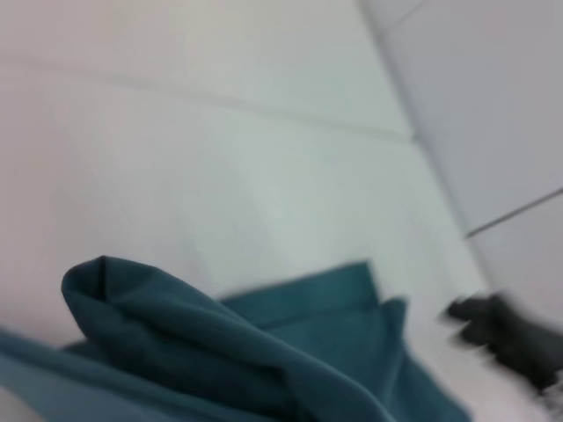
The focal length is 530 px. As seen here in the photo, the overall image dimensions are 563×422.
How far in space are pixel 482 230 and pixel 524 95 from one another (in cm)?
21.2

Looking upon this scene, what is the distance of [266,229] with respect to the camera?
1.569ft

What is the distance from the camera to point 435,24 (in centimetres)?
87.7

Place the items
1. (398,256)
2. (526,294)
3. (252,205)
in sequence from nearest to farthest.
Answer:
(252,205) < (398,256) < (526,294)

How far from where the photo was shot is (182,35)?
20.17 inches

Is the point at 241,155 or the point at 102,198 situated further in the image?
the point at 241,155

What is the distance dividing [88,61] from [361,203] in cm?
33.7

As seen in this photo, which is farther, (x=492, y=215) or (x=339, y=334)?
(x=492, y=215)

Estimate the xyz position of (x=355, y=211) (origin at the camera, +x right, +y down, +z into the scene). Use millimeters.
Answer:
(90, -3, 604)

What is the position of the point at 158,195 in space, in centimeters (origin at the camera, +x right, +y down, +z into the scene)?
(-8.8, -1.4, 40.4)

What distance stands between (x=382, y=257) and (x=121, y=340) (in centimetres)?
36.0

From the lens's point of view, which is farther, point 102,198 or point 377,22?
point 377,22

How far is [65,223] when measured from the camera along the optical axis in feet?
1.11

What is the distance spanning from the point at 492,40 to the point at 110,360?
748 mm

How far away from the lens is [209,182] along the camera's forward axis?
1.479 feet

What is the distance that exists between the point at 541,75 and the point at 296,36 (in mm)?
368

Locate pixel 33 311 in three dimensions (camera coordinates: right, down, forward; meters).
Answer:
(-0.135, 0.055, 0.302)

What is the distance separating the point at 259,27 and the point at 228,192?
0.26 m

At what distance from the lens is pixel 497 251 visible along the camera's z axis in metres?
0.84

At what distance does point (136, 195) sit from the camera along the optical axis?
38.9 cm

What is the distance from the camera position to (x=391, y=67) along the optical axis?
88.5cm

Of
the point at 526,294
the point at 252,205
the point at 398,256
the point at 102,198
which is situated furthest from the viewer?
the point at 526,294

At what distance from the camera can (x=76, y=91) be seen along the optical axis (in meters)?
0.39
